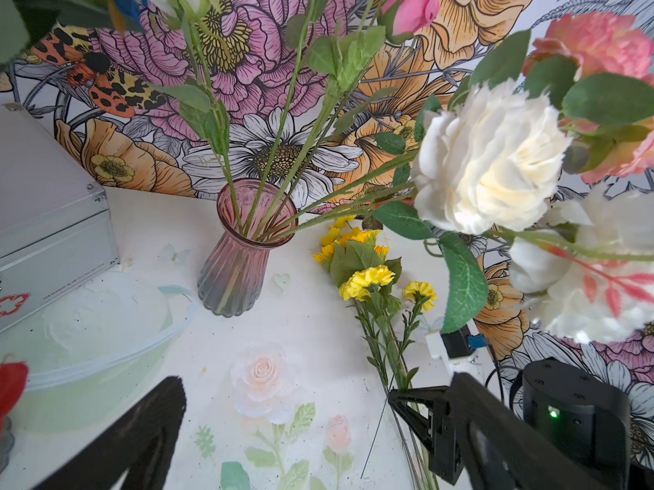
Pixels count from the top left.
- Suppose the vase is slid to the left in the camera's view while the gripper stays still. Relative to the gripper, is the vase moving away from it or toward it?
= away from it
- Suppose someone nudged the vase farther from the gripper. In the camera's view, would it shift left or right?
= left
